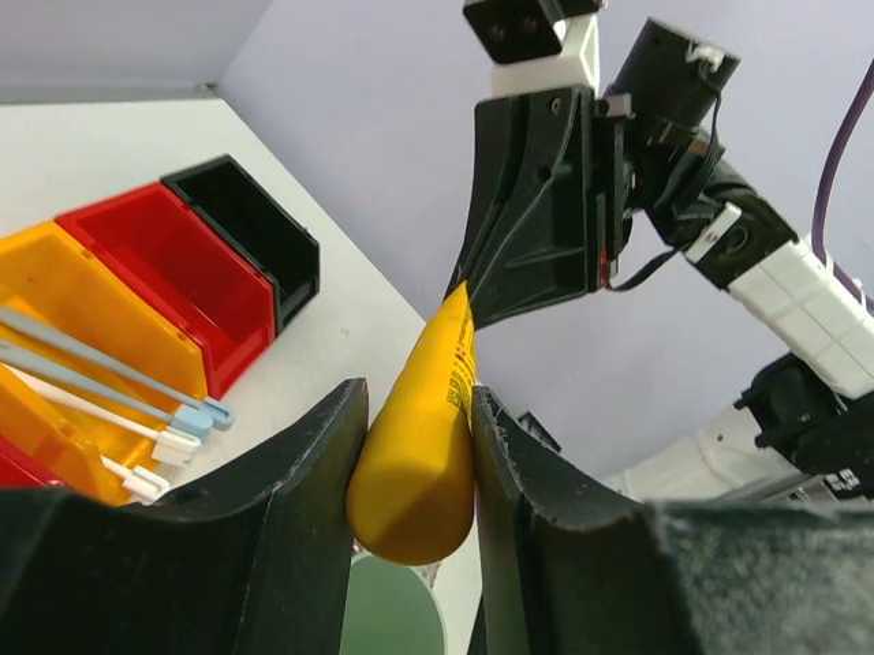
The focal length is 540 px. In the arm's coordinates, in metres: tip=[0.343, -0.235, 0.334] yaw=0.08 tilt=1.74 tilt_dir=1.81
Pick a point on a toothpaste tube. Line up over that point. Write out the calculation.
Toothpaste tube: at (418, 464)
Where the gripper would land: (415, 395)
Gap right in the picture: about -0.009 m
Gap up in the picture: about -0.036 m
Picture right, in the arm's axes = (cos(yaw), sin(yaw)) = (cos(0.08), sin(0.08)) = (0.997, 0.080)
Picture up, in the arm's axes = (-sin(yaw), cos(yaw)) = (-0.080, 0.997)
Move = gap right * picture right + gap up * picture up = -0.009 * (0.997, 0.080) + (-0.036) * (-0.080, 0.997) = (-0.006, -0.037) m
Target = tip + move = (0.343, -0.235) + (-0.006, -0.037) = (0.337, -0.272) m
Distance to move = sqrt((-0.006)^2 + (-0.037)^2) = 0.037 m
Lined up before the move (within 0.02 m)? 0.037 >= 0.02, so no
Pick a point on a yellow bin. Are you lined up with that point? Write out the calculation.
Yellow bin: at (82, 300)
Where the gripper would land: (415, 395)
Gap right in the picture: about -0.110 m
Gap up in the picture: about 0.224 m
Picture right, in the arm's axes = (cos(yaw), sin(yaw)) = (cos(0.08), sin(0.08)) = (0.997, 0.080)
Picture up, in the arm's axes = (-sin(yaw), cos(yaw)) = (-0.080, 0.997)
Move = gap right * picture right + gap up * picture up = -0.110 * (0.997, 0.080) + 0.224 * (-0.080, 0.997) = (-0.128, 0.215) m
Target = tip + move = (0.343, -0.235) + (-0.128, 0.215) = (0.215, -0.020) m
Distance to move = sqrt((-0.128)^2 + 0.215^2) = 0.250 m
Lined up (within 0.02 m)? 0.250 >= 0.02, so no
